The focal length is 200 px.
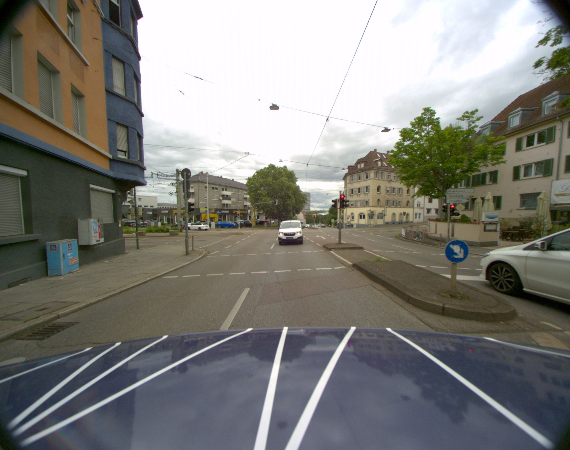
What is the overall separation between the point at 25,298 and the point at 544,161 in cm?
3362

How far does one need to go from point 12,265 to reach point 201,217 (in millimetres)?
54470

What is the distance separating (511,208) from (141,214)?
114 feet

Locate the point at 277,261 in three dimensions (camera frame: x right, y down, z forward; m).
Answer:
(-0.39, 1.55, 9.02)

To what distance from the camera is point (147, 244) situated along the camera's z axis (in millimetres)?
17848

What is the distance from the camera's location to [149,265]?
8705mm

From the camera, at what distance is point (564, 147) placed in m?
17.0

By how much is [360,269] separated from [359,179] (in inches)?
1813

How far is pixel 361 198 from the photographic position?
47.4 metres

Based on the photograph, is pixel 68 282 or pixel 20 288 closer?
pixel 20 288

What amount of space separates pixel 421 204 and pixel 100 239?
61.6 m

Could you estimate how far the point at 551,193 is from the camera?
17609 millimetres

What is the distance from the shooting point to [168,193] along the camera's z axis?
27260 millimetres

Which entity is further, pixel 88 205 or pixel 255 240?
pixel 255 240

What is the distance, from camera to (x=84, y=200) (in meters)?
8.06

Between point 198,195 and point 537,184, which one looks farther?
point 198,195

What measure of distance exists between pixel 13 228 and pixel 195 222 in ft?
168

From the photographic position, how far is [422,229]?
125ft

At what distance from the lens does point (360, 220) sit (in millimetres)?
48272

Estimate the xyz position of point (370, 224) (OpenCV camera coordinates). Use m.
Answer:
(19.41, -0.67, 46.15)

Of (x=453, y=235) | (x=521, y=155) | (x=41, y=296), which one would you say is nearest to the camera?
(x=41, y=296)

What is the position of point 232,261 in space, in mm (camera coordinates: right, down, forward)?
(-2541, 1622, 9539)

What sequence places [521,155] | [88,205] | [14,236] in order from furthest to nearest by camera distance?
[521,155] → [88,205] → [14,236]
